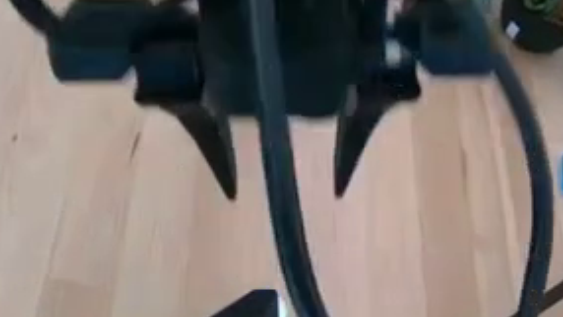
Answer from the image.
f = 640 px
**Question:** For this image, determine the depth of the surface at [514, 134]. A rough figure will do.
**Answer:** 61 cm

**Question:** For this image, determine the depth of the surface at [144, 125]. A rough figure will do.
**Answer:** 55 cm

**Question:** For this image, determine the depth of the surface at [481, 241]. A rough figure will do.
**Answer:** 54 cm

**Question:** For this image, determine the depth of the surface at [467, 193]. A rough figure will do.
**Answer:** 56 cm

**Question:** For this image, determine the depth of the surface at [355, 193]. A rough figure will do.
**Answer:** 54 cm

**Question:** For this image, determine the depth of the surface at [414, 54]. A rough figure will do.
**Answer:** 27 cm

